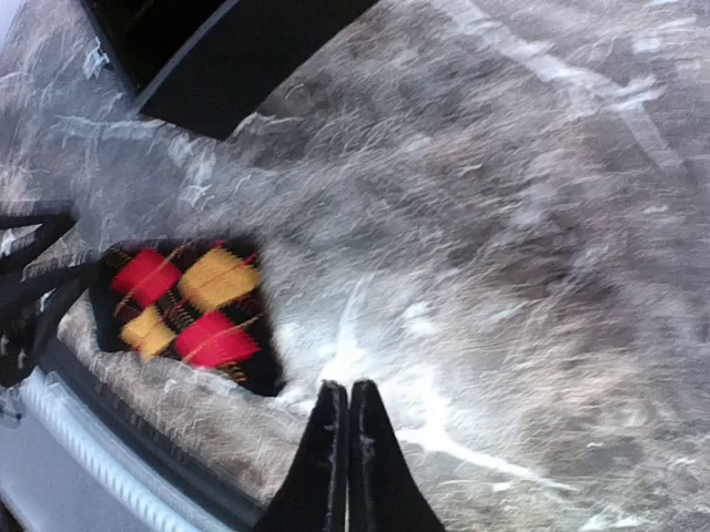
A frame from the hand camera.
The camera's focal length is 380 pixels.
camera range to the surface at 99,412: 11.3 inches
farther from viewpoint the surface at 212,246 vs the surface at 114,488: the surface at 114,488
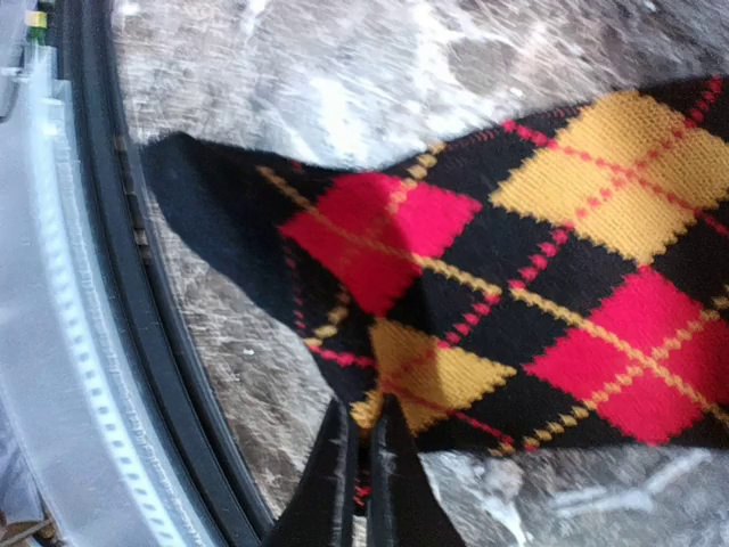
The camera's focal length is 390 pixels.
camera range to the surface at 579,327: 3.1 inches
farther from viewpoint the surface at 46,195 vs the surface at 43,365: the surface at 43,365
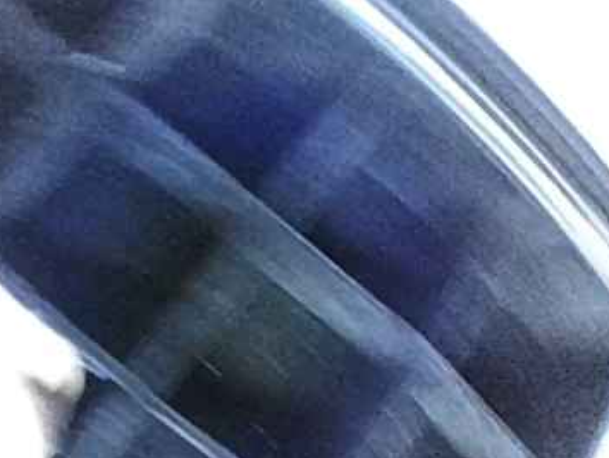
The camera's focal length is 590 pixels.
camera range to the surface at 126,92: 8.8 inches
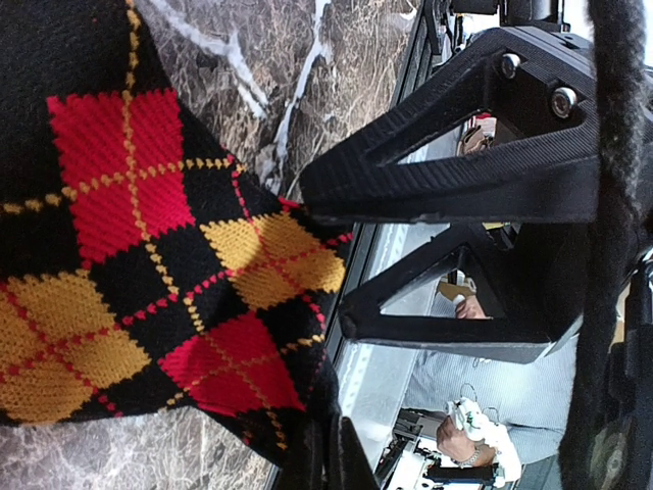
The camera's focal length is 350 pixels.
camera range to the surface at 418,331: 4.4 inches
